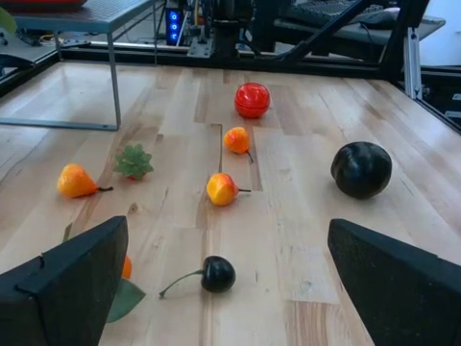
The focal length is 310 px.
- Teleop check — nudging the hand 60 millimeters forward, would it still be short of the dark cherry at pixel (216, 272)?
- yes
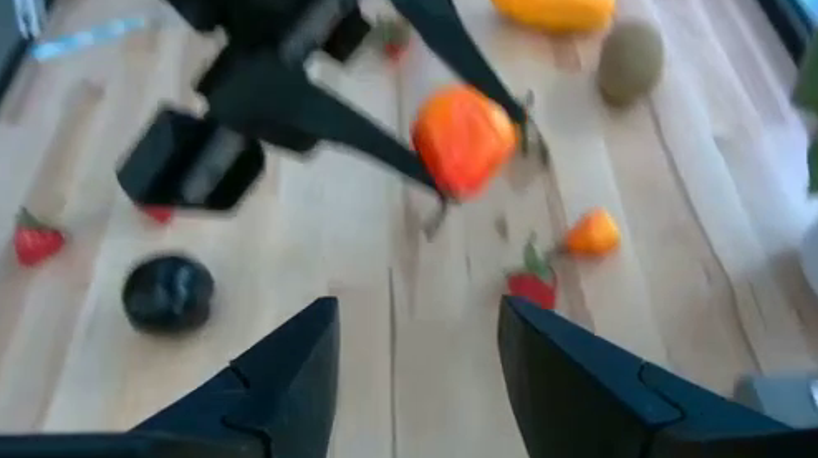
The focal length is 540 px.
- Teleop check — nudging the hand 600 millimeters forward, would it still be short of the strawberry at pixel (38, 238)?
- no
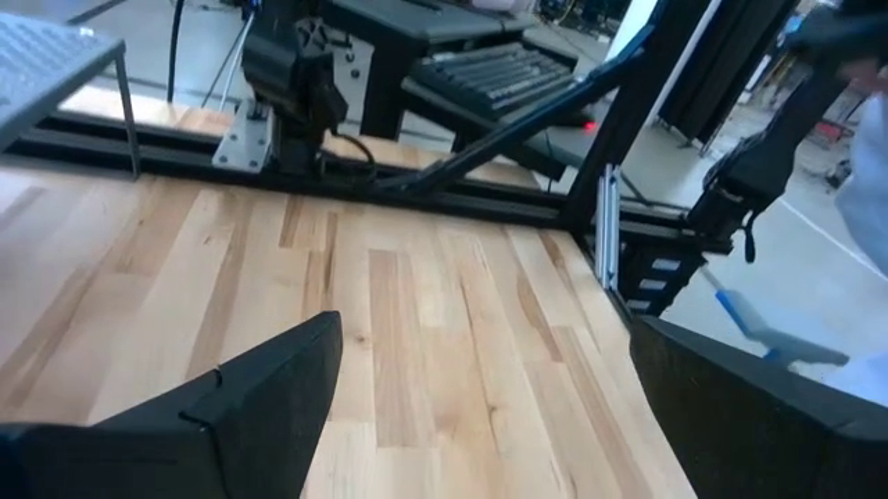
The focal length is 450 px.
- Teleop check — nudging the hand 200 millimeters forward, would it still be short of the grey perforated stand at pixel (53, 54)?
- yes
